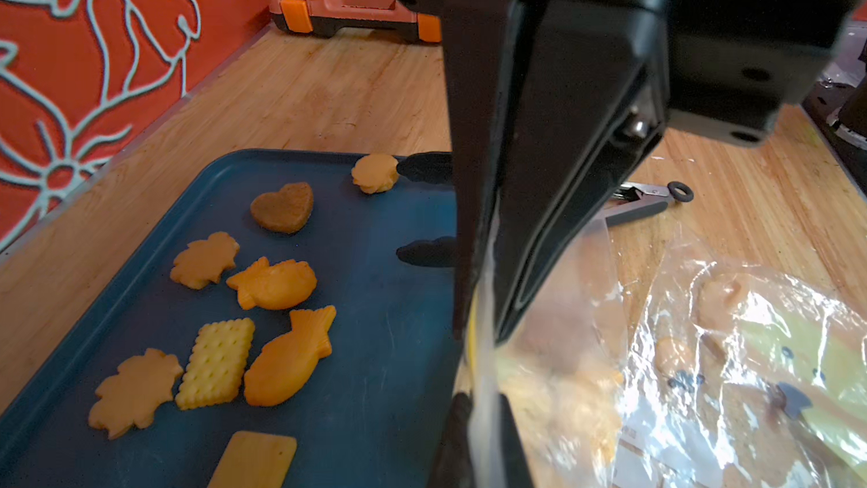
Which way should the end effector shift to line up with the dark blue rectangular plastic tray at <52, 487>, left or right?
Left.
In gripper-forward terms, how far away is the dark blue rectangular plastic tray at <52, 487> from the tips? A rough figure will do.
2 inches.
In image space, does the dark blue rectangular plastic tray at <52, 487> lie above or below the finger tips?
Below.
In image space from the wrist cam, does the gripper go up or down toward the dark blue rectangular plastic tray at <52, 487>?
Down.
